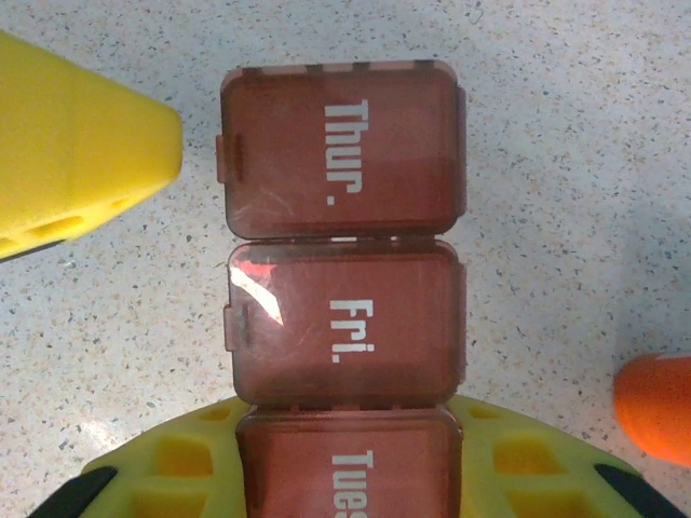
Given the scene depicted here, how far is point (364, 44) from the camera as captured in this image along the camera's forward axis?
0.278 metres

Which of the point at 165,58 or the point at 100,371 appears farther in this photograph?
the point at 165,58

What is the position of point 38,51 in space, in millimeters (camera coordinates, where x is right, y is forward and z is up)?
(-58, 78, 40)

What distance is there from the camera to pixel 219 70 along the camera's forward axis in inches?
10.81

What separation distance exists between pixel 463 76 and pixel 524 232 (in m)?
0.110

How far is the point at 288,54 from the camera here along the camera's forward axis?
277 mm

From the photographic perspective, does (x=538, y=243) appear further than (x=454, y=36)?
No

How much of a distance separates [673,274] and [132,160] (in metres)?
0.274

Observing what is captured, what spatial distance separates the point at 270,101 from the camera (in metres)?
0.068

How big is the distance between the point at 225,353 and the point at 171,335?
0.105ft

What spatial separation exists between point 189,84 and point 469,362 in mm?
242

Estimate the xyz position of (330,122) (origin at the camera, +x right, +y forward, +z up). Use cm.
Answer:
(-0.3, 6.7, 2.3)

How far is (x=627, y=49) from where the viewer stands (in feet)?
0.903

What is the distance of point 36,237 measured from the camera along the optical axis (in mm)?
85

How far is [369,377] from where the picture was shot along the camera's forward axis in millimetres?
70

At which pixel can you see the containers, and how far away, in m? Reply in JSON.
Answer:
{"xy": [343, 324], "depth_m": 0.069}

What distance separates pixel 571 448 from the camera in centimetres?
7.0

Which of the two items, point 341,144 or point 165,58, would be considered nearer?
point 341,144
